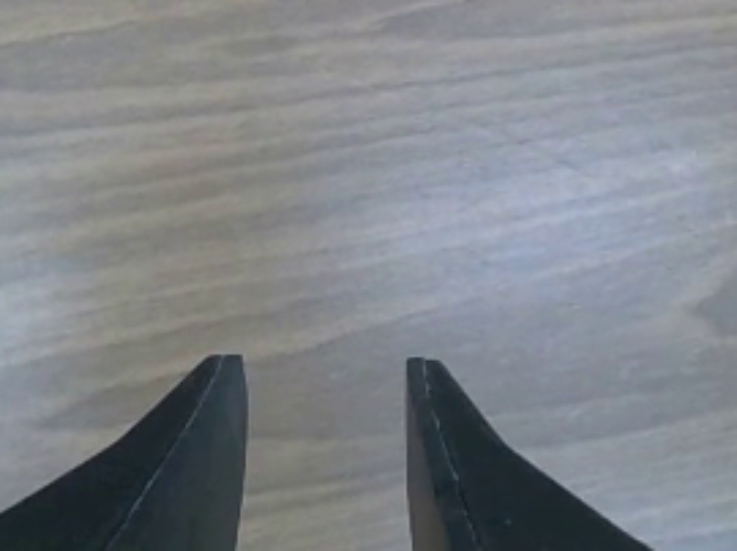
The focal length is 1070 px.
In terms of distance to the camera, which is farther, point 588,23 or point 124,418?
point 588,23

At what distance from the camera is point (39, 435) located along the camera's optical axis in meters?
0.279

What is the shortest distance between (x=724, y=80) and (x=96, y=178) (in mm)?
187

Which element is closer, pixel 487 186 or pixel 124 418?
pixel 124 418

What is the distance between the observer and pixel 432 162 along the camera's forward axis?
0.990 ft

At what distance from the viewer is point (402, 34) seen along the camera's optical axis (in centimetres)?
30.0

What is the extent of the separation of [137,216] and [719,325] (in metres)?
0.174

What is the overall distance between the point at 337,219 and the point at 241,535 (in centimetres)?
9.0

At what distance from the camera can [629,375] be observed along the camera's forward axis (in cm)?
31.5

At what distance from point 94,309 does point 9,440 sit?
4.0 centimetres

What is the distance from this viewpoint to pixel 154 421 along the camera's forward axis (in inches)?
4.64

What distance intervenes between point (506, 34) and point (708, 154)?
7.2 centimetres

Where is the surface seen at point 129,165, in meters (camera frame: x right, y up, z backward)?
(-0.064, 0.029, -0.284)

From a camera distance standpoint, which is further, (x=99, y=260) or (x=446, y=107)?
(x=446, y=107)

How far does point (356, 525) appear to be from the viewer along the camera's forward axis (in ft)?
0.977

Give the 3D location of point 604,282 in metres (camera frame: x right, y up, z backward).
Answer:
(0.069, -0.002, -0.313)

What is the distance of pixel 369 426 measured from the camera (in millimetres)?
298

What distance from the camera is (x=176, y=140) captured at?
28.6cm

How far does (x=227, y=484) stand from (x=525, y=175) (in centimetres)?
19.8

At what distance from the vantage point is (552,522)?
0.089 metres

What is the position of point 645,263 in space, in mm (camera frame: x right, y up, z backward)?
(82, 4, -316)
